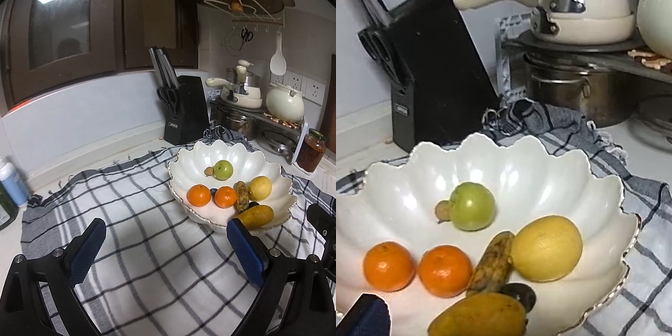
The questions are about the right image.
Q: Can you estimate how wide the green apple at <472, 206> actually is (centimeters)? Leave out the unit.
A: 5.1
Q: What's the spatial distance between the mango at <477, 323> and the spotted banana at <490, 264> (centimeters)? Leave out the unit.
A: 8.7
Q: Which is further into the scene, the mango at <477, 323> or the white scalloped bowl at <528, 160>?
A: white scalloped bowl
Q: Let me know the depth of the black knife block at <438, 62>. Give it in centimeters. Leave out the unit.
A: 48.8
